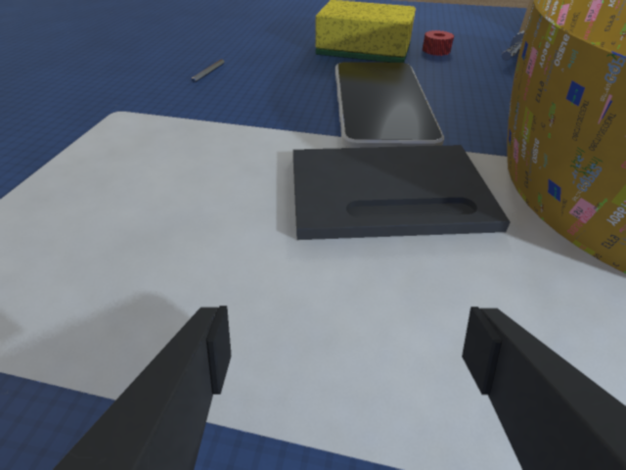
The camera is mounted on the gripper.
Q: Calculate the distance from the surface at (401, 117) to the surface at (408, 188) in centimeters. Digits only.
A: 10
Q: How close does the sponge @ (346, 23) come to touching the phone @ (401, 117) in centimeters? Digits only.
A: 2
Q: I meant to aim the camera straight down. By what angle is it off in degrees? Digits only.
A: 47
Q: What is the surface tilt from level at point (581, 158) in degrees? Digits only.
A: 80
